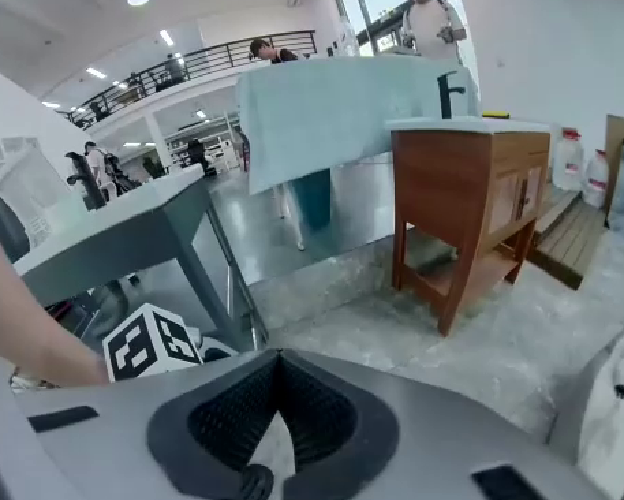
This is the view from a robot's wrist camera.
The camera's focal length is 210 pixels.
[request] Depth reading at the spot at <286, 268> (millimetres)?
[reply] Close to 854 millimetres.
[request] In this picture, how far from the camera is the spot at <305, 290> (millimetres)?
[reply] The spot at <305, 290> sits about 895 millimetres away.
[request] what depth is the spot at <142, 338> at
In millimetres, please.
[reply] It's roughly 123 millimetres from the lens.
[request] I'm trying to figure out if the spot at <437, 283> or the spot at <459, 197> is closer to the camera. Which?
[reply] The spot at <459, 197>.
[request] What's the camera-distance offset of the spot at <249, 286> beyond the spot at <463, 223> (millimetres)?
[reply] Around 230 millimetres, I think.
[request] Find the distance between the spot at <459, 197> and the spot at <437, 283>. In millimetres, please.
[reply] About 414 millimetres.
